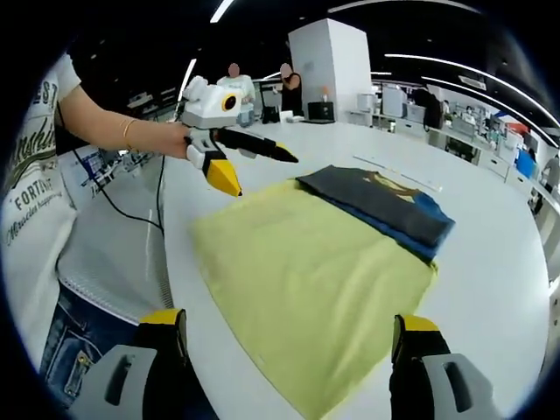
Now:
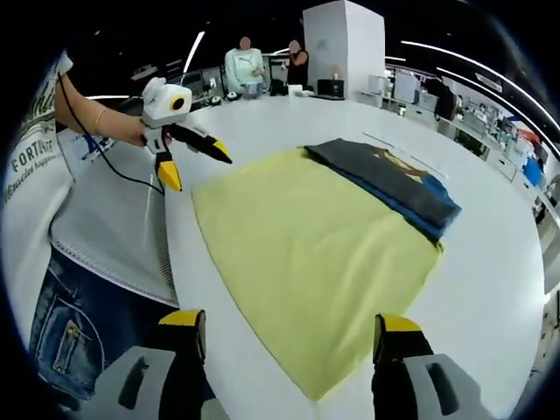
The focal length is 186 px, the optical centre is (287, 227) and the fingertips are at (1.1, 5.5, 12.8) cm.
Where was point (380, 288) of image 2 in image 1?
[374, 313]
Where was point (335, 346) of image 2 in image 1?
[331, 372]
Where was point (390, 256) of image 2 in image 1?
[383, 281]
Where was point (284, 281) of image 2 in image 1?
[280, 312]
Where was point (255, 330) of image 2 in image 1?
[254, 359]
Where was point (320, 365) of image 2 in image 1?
[318, 390]
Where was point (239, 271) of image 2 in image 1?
[237, 304]
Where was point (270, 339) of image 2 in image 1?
[268, 367]
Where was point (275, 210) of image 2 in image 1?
[269, 244]
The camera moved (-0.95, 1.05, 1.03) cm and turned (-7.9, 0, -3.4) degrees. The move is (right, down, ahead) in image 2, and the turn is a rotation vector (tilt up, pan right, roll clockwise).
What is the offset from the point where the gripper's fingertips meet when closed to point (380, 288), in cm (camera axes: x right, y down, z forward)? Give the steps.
In image 1: (374, 313)
Lens distortion: large, but it mostly cancels out here
Without the rotation = (374, 313) rotated by (7.9, 0, 3.4) degrees = (365, 288)
Disparity in x = 365 − 380 = -15 px
Pixels from centre = 365 − 287 = 78 px
Depth = (focal length × move right − pixels from centre × move ahead) / disparity = (186 × (-0.95) − 78 × 1.03) / (-15) = (-176.7 − 80.34) / (-15) = -257.04 / (-15) = 17.1 cm
Right of the camera ≈ 9.7 cm
Down from the camera ≈ 6.4 cm
Offset = (right, down, depth) − fingertips = (9.7, 6.4, 17.1) − (1.1, 5.5, 12.8) = (8.6, 0.9, 4.3) cm
Between the fingers? no
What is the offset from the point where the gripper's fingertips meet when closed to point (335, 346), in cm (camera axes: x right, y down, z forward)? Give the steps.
In image 1: (331, 372)
Lens distortion: large, but it mostly cancels out here
Without the rotation = (331, 372) rotated by (7.9, 0, 3.4) degrees = (320, 337)
Disparity in x = 320 − 335 = -15 px
Pixels from centre = 320 − 287 = 33 px
Depth = (focal length × move right − pixels from centre × move ahead) / disparity = (186 × (-0.95) − 33 × 1.03) / (-15) = (-176.7 − 33.99) / (-15) = -210.69 / (-15) = 14.0 cm
Right of the camera ≈ 4.4 cm
Down from the camera ≈ 10.8 cm
Offset = (right, down, depth) − fingertips = (4.4, 10.8, 14.0) − (1.1, 5.5, 12.8) = (3.3, 5.3, 1.2) cm
Between the fingers? no
